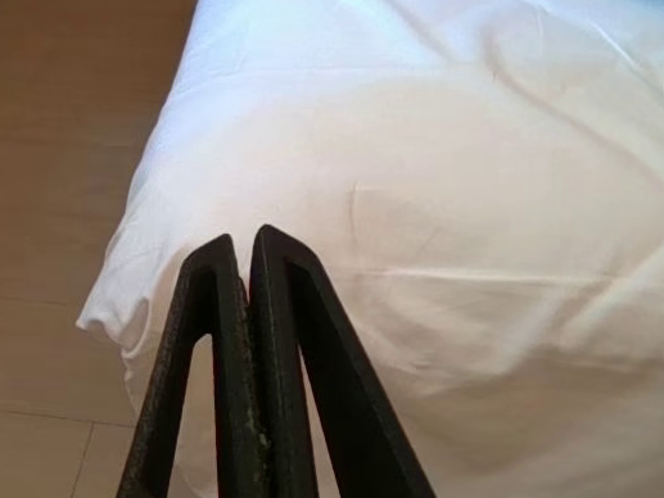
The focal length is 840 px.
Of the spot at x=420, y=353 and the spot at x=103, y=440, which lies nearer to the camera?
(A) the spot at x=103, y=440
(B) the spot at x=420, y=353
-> B
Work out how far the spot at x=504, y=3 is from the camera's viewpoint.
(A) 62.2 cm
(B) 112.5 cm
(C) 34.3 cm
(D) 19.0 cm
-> A
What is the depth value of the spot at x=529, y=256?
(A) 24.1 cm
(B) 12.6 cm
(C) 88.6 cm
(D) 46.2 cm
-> D
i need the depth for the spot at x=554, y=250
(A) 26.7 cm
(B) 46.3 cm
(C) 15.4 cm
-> B
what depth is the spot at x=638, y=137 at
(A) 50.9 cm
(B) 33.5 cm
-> A
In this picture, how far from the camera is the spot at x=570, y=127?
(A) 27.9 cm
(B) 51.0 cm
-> B
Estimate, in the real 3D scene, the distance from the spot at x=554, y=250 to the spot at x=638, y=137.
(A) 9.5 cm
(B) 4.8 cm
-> A
